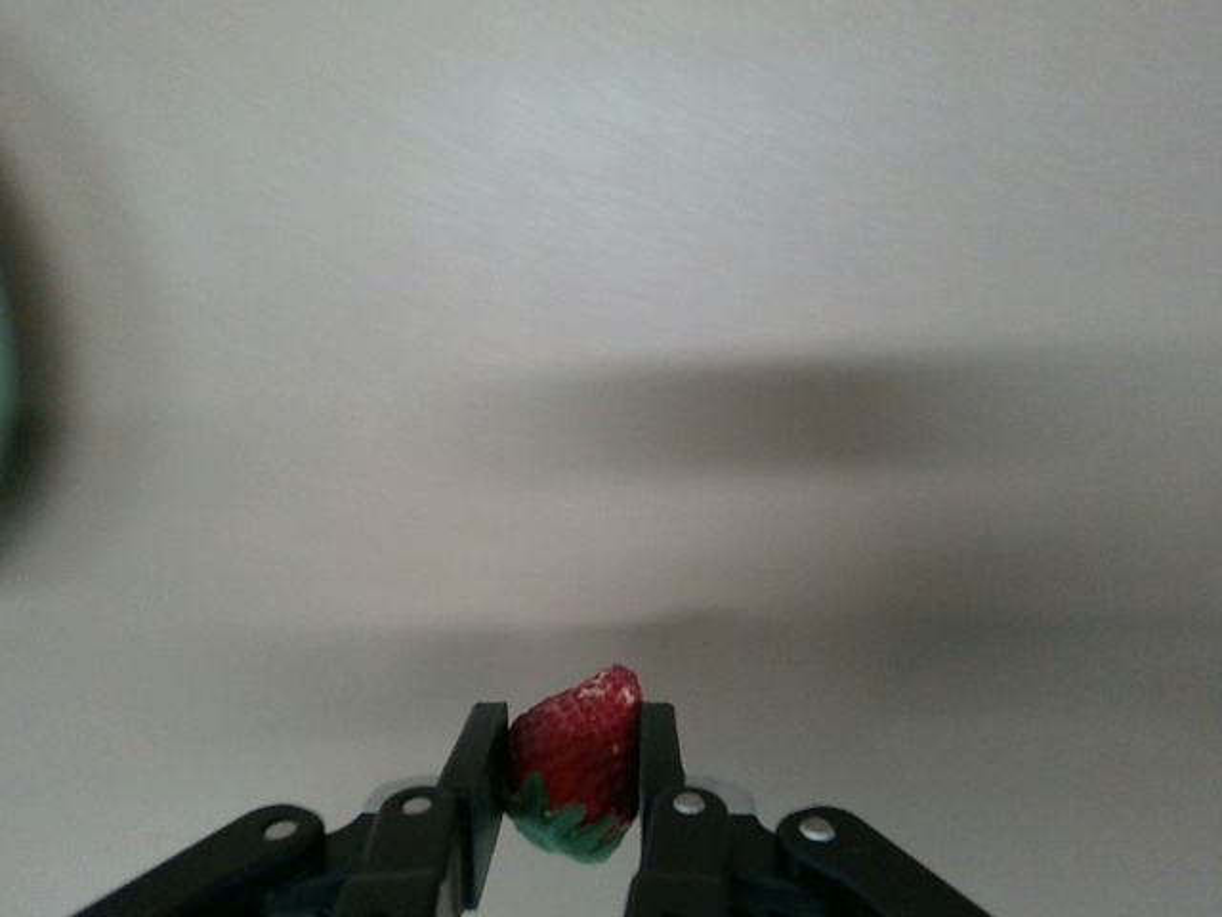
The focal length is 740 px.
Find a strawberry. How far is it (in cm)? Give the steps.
Position in the image: (575, 772)
Edges: (569, 856), (573, 686)
Apparent span = √((573 - 569)² + (856 - 686)²) = 170 px
Actual span ≈ 3.3 cm
Distance = focal length × actual span / apparent span = 740 × 3.3 / 170 = 14.4 cm
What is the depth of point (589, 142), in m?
0.184
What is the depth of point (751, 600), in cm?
20.6
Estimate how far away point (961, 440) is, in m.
0.188
